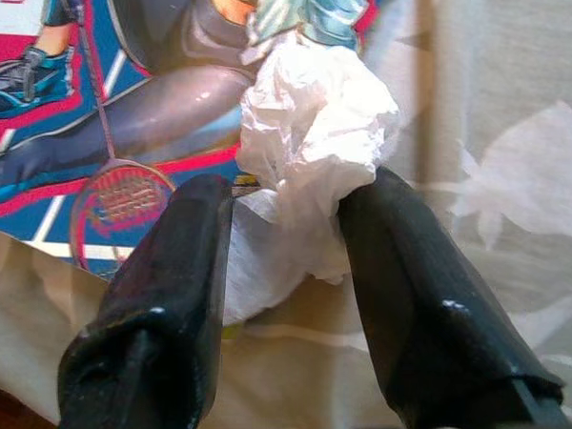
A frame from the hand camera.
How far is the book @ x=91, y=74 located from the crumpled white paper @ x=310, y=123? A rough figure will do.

73 mm or so.

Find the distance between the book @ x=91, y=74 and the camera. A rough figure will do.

Somewhere near 119 mm.

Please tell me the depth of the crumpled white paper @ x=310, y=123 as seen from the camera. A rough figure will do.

100 mm, roughly.

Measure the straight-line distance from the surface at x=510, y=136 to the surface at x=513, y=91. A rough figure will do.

~13 mm

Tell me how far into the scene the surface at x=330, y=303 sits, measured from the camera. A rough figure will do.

It's 109 mm away.

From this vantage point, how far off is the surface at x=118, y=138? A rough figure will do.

117 mm from the camera.

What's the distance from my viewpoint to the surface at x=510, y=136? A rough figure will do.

109 mm, roughly.

